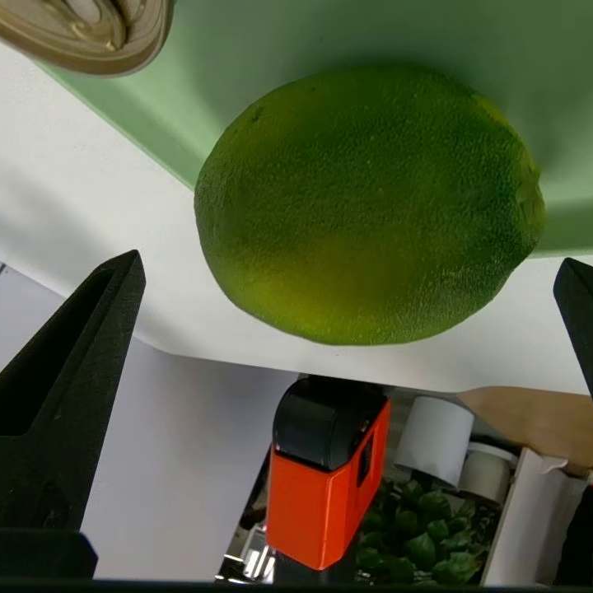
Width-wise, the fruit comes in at seventy-two millimetres.
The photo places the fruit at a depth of ninety-eight millimetres.
